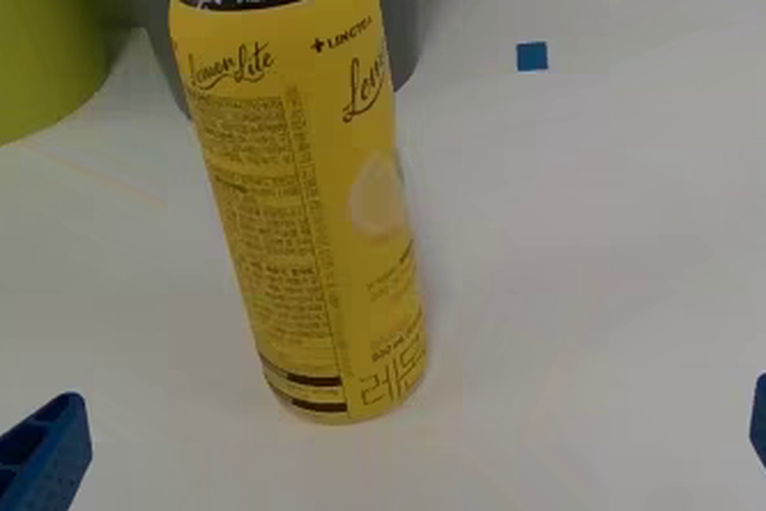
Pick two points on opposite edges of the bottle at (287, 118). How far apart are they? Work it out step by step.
Actual size ~ 5.9 cm
Endpoints: (199, 132), (392, 103)
Apparent size = sqrt((392 - 199)**2 + (132 - 103)**2) = 195 px
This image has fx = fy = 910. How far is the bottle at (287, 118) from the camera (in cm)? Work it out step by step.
Distance from the camera = focal length * actual size / apparent size = 910 * 5.9 / 195 = 27.5 cm
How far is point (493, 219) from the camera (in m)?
0.42
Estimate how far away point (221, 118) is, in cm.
26.0
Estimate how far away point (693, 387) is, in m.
0.32
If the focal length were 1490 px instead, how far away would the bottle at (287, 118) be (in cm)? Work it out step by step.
Distance from the camera = focal length * actual size / apparent size = 1490 * 5.9 / 195 = 45.1 cm
